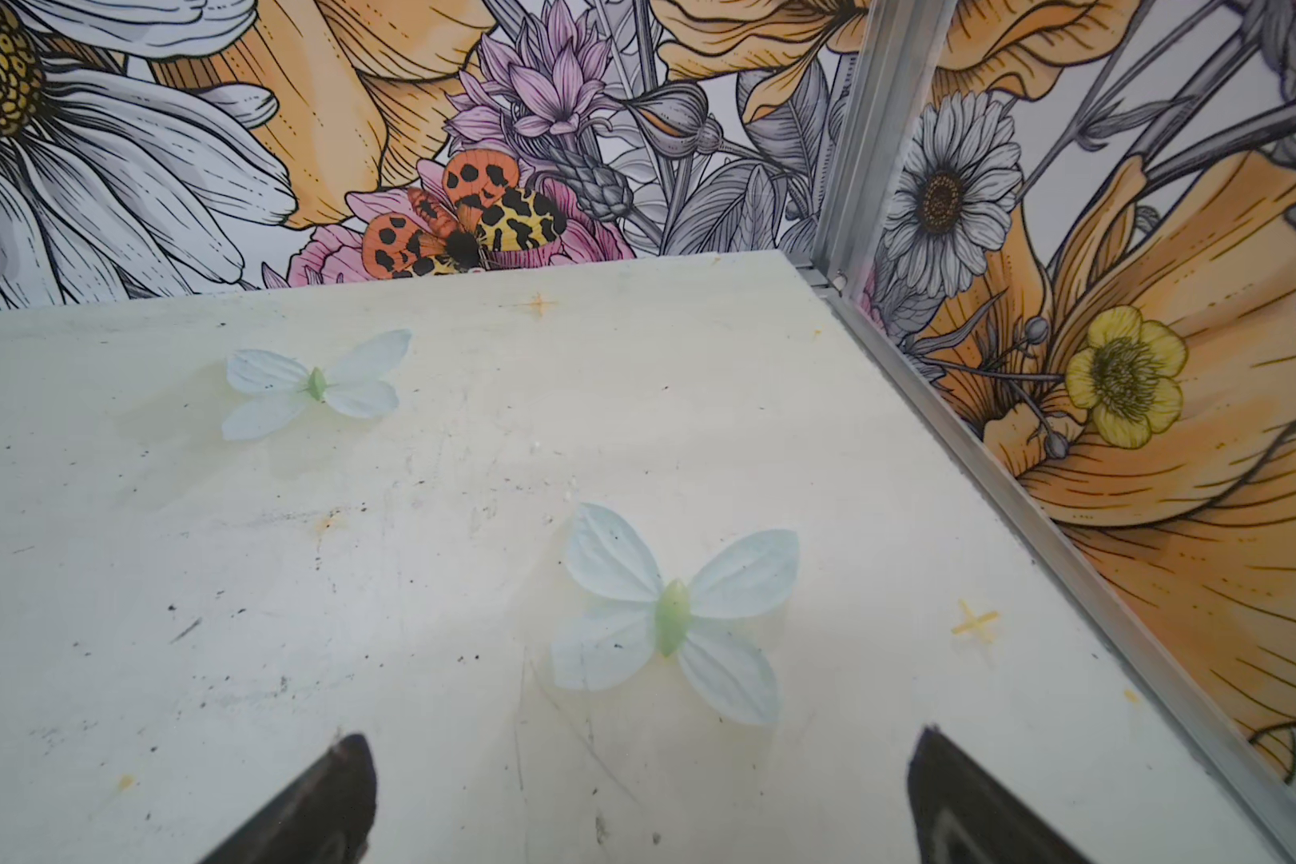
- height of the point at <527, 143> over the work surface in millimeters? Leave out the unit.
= 73
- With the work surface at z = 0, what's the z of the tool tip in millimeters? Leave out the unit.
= 94
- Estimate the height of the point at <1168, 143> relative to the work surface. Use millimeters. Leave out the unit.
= 126
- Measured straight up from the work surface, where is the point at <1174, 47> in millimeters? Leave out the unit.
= 156
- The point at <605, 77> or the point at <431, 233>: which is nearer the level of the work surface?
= point at <431, 233>
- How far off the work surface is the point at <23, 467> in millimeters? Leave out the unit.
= 0
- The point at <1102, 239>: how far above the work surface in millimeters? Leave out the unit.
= 84
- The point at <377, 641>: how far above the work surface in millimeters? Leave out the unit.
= 0
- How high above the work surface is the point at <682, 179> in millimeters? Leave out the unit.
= 45
